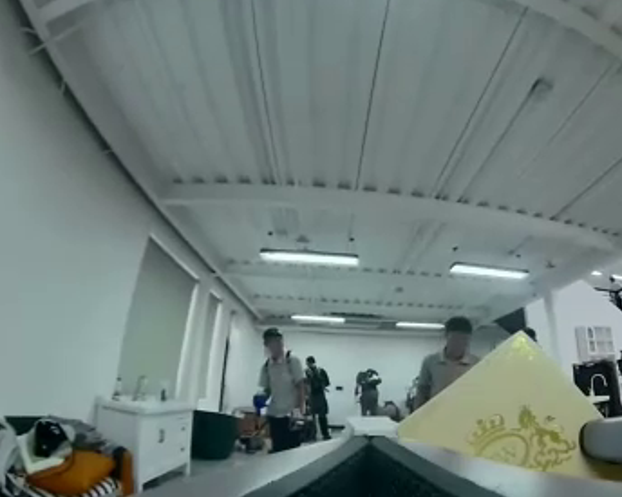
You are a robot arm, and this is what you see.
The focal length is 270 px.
1. Along the camera's depth axis, how much farther is pixel (364, 235) than pixel (427, 145)?
1.36 metres.
2. Depth of pixel (536, 264) from the viewer?
3.33 metres.
3. What's the range from the camera to pixel (192, 183)?
2.85 metres.
